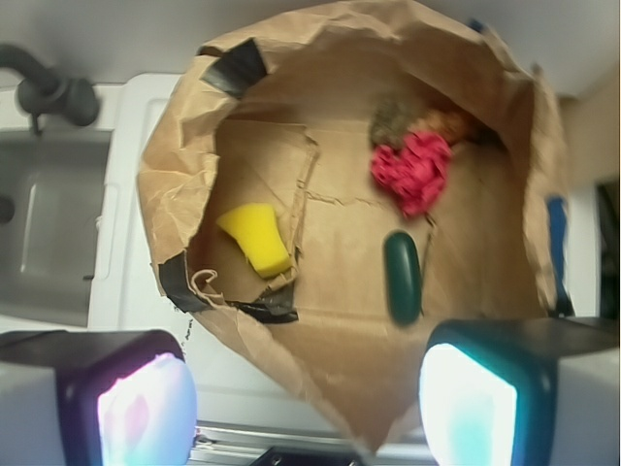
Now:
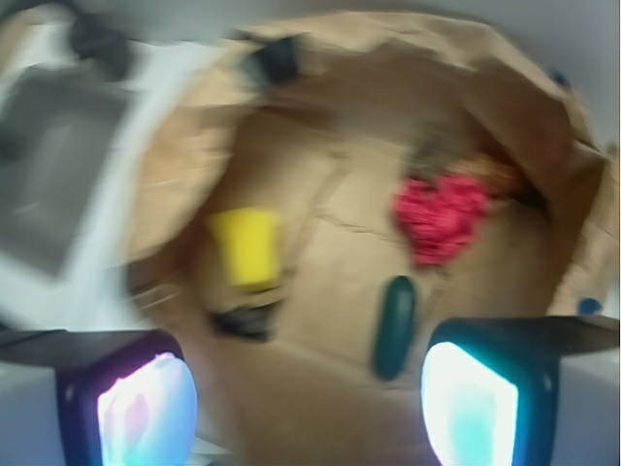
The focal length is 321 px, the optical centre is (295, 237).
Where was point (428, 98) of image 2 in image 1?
[376, 74]
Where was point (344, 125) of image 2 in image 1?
[310, 115]
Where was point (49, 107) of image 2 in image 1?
[29, 164]
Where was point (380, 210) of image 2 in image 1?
[360, 180]
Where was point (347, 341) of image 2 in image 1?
[365, 300]
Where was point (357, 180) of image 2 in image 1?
[334, 159]
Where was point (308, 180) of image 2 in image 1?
[291, 169]
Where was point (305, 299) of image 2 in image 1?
[317, 274]
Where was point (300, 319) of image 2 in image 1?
[318, 293]
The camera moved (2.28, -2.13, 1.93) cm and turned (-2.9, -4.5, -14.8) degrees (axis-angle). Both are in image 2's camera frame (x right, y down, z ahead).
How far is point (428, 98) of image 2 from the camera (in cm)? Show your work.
In image 1: (376, 74)
Lens distortion: small
Without the rotation = (376, 74) rotated by (2.9, 4.5, 14.8) degrees = (449, 79)
Parallax in x = 449 − 428 = 21 px
Pixels from centre = 449 − 295 = 154 px
Depth = (focal length × move right − pixels from centre × move ahead) ÷ parallax = (321 × 2.28 − 154 × 1.93) ÷ 21 = (731.88 − 297.22) ÷ 21 = 434.66 ÷ 21 = 20.7 cm
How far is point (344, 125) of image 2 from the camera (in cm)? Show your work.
In image 1: (310, 115)
Lens distortion: small
Without the rotation = (310, 115) rotated by (2.9, 4.5, 14.8) degrees = (370, 106)
Parallax in x = 370 − 344 = 26 px
Pixels from centre = 370 − 295 = 75 px
Depth = (focal length × move right − pixels from centre × move ahead) ÷ parallax = (321 × 2.28 − 75 × 1.93) ÷ 26 = (731.88 − 144.75) ÷ 26 = 587.13 ÷ 26 = 22.6 cm
